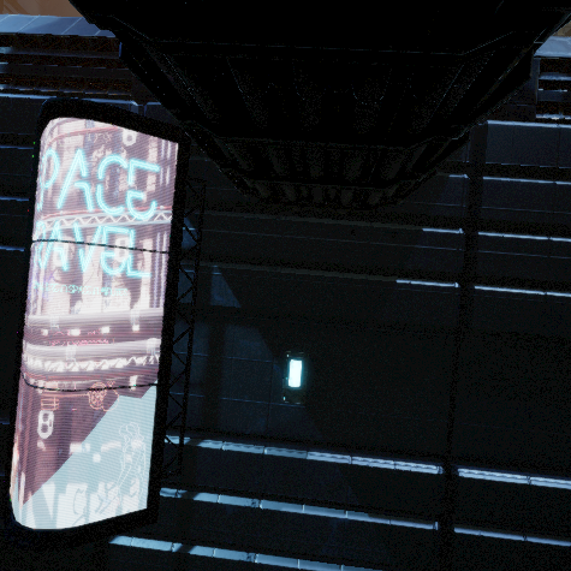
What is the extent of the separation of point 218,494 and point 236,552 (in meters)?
1.05

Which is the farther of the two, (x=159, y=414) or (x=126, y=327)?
(x=126, y=327)

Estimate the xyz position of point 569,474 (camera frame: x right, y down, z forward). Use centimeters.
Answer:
(498, 331, 657)

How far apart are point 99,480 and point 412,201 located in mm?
7516

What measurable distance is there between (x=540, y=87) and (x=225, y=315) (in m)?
7.22

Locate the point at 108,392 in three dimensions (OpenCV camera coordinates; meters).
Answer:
(-3.27, 1.98, 7.29)

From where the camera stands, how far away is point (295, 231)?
6735mm

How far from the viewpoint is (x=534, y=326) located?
6.30 metres

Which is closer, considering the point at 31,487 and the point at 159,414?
the point at 159,414

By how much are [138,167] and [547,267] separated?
24.5 ft

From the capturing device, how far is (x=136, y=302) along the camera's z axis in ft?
23.3

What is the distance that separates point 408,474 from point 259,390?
2935mm

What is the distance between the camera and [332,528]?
664 centimetres

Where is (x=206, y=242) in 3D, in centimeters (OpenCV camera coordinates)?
(-140, -78, 690)

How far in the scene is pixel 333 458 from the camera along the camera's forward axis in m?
6.68

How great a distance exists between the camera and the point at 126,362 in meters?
7.26

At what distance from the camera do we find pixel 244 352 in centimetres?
703

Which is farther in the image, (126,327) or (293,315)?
(126,327)

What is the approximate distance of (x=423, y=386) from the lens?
6.69 m

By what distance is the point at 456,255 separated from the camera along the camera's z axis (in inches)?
254

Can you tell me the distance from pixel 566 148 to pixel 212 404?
757cm
